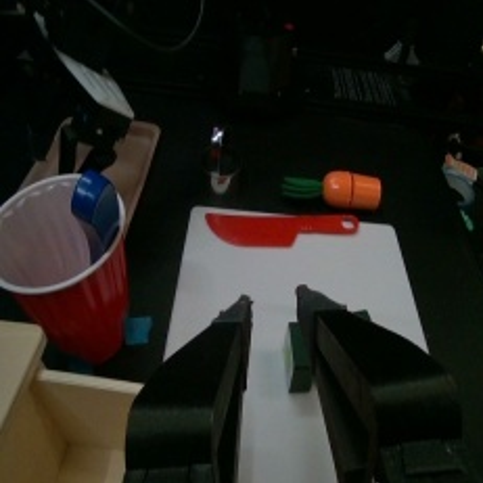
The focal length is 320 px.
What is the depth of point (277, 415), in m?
0.276
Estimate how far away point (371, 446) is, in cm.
7.5
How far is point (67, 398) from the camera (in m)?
0.204
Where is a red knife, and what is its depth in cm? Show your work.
Position in the image: (283, 228)
Edges: (211, 230), (354, 233)
Span in pixels = √((354 − 211)² + (233 − 230)²) = 143 px
Actual span ≈ 17.2 cm
Depth = focal length × actual span ÷ span in pixels = 320 × 17.2 ÷ 143 = 38.5 cm
